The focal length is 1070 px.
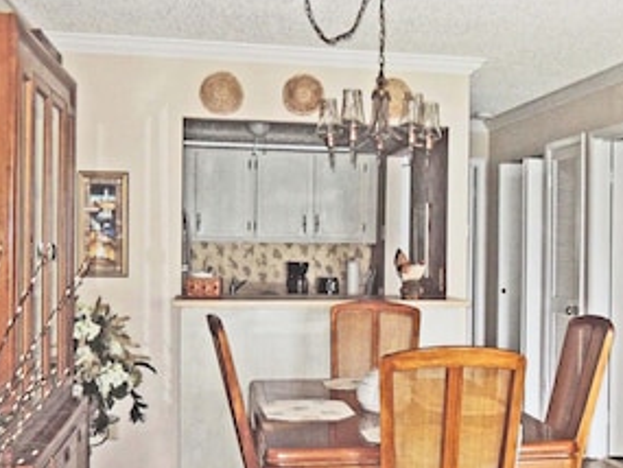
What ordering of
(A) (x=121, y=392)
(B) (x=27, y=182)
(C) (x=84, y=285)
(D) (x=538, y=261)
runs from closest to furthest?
(B) (x=27, y=182)
(A) (x=121, y=392)
(C) (x=84, y=285)
(D) (x=538, y=261)

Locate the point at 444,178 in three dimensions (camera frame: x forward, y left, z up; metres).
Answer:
(6.33, -0.80, 0.33)

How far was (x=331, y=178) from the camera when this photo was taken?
26.1 feet

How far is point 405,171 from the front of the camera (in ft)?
25.6

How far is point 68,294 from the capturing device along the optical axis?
4446 mm

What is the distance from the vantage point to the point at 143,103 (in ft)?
19.5

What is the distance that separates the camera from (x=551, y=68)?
20.4 feet

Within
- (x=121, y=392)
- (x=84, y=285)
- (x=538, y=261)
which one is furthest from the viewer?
(x=538, y=261)

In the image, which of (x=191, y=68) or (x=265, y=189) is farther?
(x=265, y=189)

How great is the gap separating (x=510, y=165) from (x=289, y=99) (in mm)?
2705

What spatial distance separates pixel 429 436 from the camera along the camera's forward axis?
9.89 ft

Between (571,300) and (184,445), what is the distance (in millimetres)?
2755

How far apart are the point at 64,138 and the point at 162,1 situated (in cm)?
90

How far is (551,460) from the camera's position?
134 inches

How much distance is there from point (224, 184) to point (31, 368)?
4.22m

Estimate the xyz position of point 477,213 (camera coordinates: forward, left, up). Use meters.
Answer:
(8.82, -1.39, 0.17)

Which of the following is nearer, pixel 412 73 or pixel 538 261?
pixel 412 73

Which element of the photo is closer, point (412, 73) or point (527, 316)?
point (412, 73)

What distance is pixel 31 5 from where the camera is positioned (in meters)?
5.14

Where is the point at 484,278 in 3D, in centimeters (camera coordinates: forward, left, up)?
(870, -142, -37)

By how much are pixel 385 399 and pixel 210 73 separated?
339 centimetres

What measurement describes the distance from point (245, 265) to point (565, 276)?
2.45 meters

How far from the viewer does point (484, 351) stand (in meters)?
2.95
